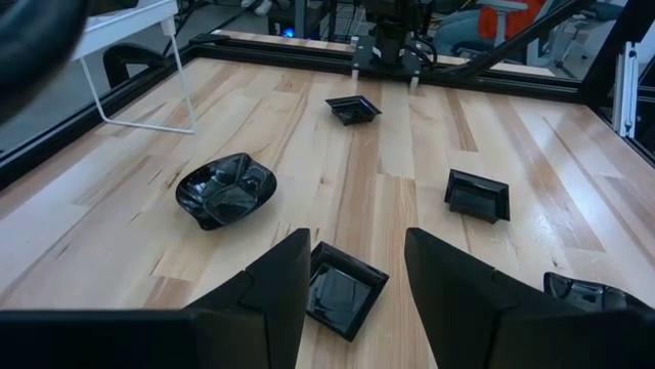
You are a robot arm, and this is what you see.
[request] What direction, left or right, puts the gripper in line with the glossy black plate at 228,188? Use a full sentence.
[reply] Aligning the TCP with the glossy black plate at 228,188 requires a shift to the left.
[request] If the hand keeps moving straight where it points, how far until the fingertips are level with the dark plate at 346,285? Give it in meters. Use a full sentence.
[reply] The remaining forward travel before the fingers are even with the dark plate at 346,285 is 0.113 m.
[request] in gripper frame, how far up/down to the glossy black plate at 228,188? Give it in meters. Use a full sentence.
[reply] In the end effector's frame, the vertical correction needed to align with the glossy black plate at 228,188 is 0.048 m down.
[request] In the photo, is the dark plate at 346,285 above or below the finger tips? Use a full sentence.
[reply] The dark plate at 346,285 appears below the finger tips in the photo.
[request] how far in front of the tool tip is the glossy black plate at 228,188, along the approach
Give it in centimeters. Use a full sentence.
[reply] Along the gripper's pointing direction, the glossy black plate at 228,188 lies ahead of the fingertips by 18.7 cm.
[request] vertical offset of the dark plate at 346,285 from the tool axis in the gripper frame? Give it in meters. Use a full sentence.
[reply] The TCP, moving up or down in the end effector's frame to center on the dark plate at 346,285, needs to go 0.099 m down.
